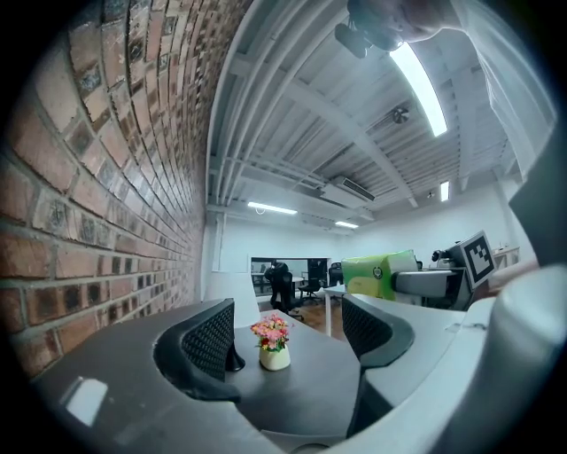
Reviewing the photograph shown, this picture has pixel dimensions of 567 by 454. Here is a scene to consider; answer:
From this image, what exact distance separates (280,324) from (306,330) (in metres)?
0.396

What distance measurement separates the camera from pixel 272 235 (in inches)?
169.04

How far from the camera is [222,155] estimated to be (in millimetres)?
1661

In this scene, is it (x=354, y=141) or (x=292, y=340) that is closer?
(x=292, y=340)

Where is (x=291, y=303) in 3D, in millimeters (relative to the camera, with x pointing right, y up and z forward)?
(85, -1261, 2054)

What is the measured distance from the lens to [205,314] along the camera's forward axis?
71 millimetres

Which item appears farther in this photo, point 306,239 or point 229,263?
point 306,239

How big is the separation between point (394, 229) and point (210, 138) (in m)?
5.553

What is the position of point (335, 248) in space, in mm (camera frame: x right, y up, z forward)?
(2011, -836, 5220)

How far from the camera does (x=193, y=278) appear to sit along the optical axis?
1.701 meters

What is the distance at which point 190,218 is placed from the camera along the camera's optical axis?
1.315 meters

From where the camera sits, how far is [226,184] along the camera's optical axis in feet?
7.793

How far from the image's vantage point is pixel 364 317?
73 mm

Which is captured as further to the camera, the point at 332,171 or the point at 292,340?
the point at 332,171

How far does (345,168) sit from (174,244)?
309.1 centimetres

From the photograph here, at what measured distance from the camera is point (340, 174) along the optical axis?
277.1cm

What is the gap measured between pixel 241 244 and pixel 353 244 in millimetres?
4203

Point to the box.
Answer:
[378, 275]
